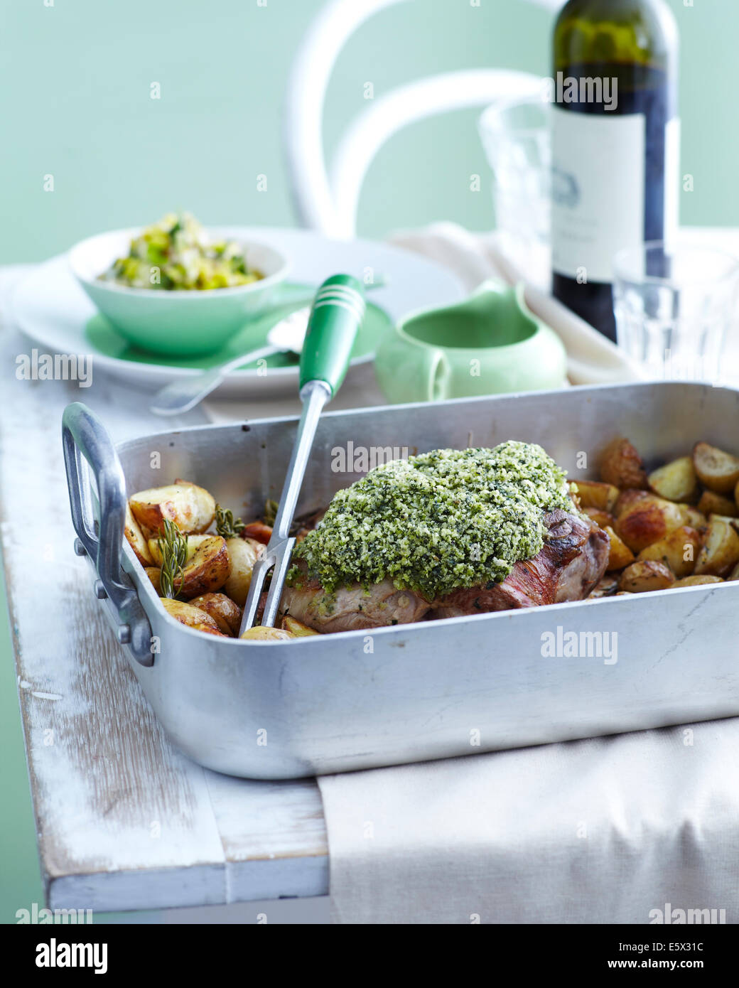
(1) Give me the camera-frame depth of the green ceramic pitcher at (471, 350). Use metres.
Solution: 0.98 m.
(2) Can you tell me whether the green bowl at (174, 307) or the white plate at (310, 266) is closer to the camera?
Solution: The green bowl.
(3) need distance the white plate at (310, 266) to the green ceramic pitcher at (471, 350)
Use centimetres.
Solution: 27 cm.
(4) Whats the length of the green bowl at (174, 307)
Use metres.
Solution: 0.12 m.
